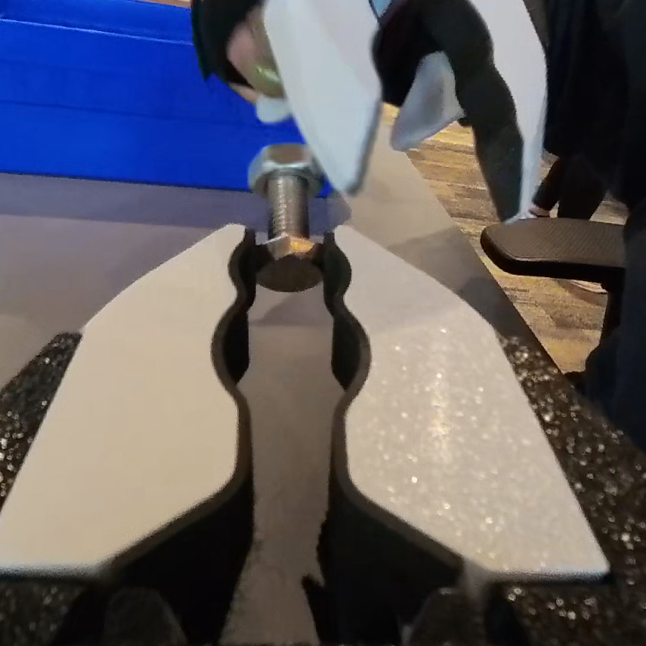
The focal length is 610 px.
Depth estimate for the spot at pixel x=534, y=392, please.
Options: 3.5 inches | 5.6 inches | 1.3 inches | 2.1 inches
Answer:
3.5 inches
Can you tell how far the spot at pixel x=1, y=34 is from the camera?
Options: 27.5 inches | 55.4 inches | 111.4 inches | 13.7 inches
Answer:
13.7 inches
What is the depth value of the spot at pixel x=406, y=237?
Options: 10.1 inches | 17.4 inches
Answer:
17.4 inches
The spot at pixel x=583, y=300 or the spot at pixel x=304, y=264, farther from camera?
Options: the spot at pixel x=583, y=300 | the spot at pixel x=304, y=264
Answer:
the spot at pixel x=583, y=300
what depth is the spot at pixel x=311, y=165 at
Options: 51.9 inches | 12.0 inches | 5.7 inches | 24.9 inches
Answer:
5.7 inches
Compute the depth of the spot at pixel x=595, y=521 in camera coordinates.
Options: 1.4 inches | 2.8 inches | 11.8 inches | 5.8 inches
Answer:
2.8 inches
